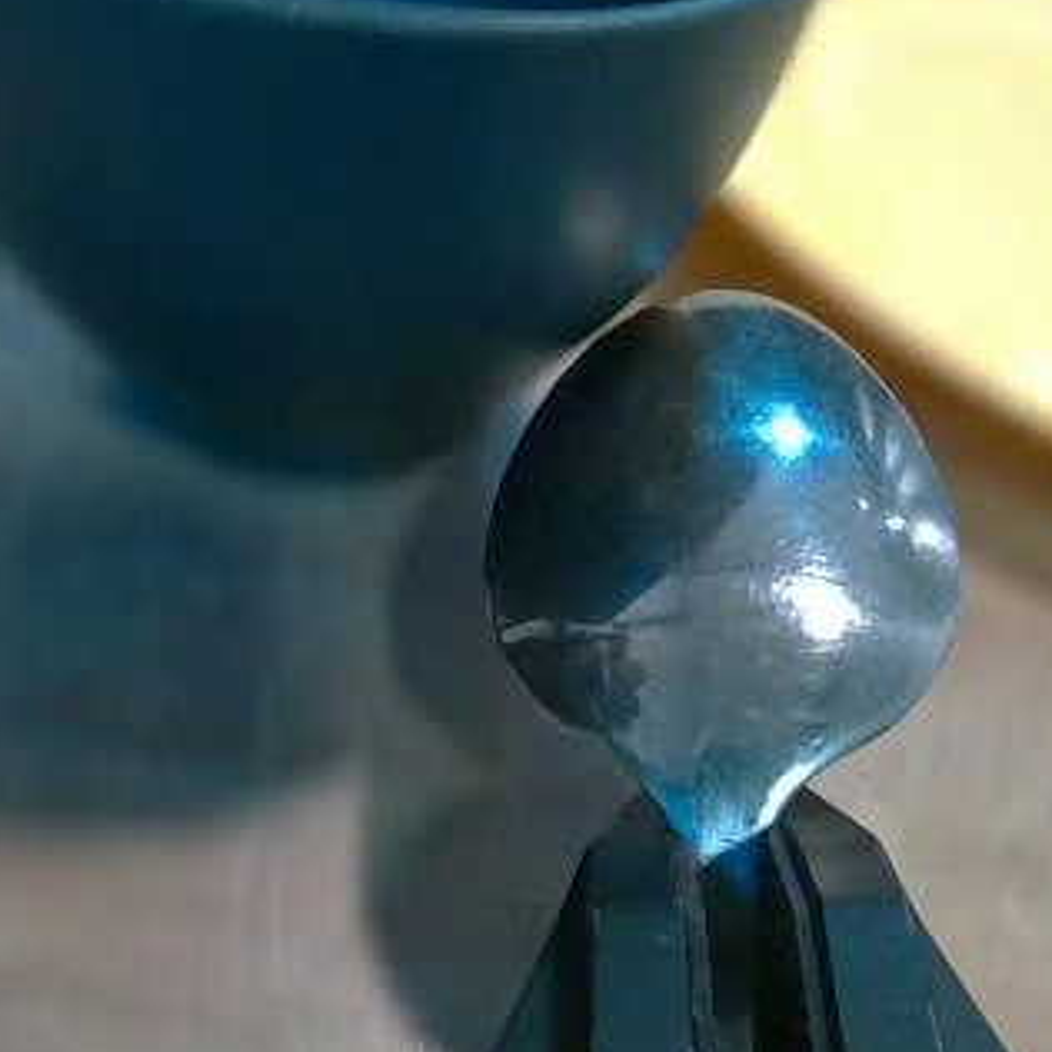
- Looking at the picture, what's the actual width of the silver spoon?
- About 4.2 centimeters.
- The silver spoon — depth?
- About 10.4 centimeters.
